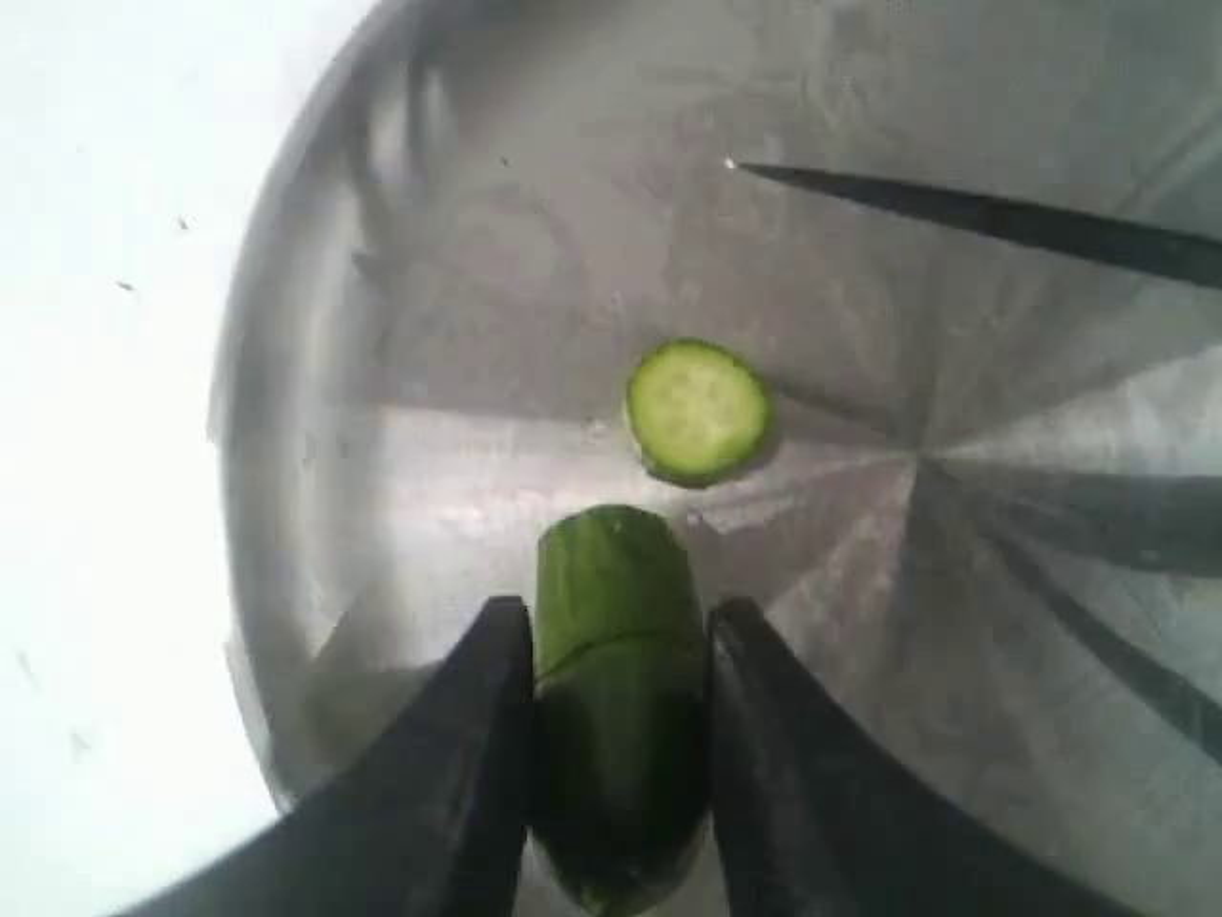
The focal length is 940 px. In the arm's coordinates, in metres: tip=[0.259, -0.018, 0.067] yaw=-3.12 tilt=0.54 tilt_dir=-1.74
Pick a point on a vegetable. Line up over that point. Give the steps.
Vegetable: at (617, 669)
Going straight down, the gripper lands at: (620, 666)
Offset right in the picture ≈ -0.003 m
Offset up in the picture ≈ 0.001 m
Picture right, in the arm's axes = (cos(yaw), sin(yaw)) = (cos(-3.12), sin(-3.12)) = (-1.000, -0.022)
Picture up, in the arm's axes = (-sin(yaw), cos(yaw)) = (0.022, -1.000)
Move = offset right · picture right + offset up · picture up = -0.003 · (-1.000, -0.022) + 0.001 · (0.022, -1.000) = (0.003, -0.001) m
Target = tip + move = (0.259, -0.018) + (0.003, -0.001) = (0.262, -0.019) m
Distance to move = √(0.003² + (-0.001)²) = 0.003 m
Lined up before moving (within 0.02 m)? 0.003 < 0.02, so yes
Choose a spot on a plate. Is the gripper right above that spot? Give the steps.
Plate: at (382, 287)
Going straight down, the gripper lands at: (620, 666)
Offset right in the picture ≈ -0.040 m
Offset up in the picture ≈ 0.067 m
Picture right, in the arm's axes = (cos(yaw), sin(yaw)) = (cos(-3.12), sin(-3.12)) = (-1.000, -0.022)
Picture up, in the arm's axes = (-sin(yaw), cos(yaw)) = (0.022, -1.000)
Move = offset right · picture right + offset up · picture up = -0.040 · (-1.000, -0.022) + 0.067 · (0.022, -1.000) = (0.041, -0.066) m
Target = tip + move = (0.259, -0.018) + (0.041, -0.066) = (0.300, -0.084) m
Distance to move = √(0.041² + (-0.066)²) = 0.078 m
Lined up (within 0.02 m)? 0.078 ≥ 0.02, so no
